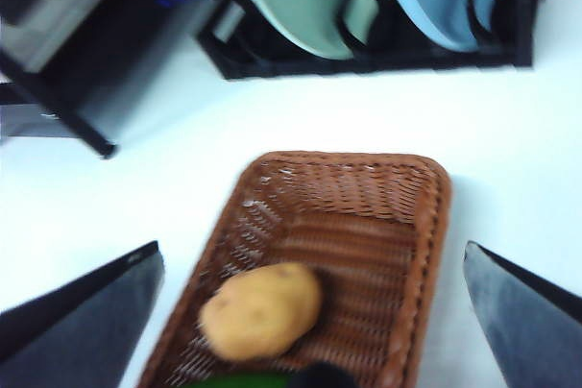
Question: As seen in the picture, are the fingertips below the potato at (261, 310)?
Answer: no

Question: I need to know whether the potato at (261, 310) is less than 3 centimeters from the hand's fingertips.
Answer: no

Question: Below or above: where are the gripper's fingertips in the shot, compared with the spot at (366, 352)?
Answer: above

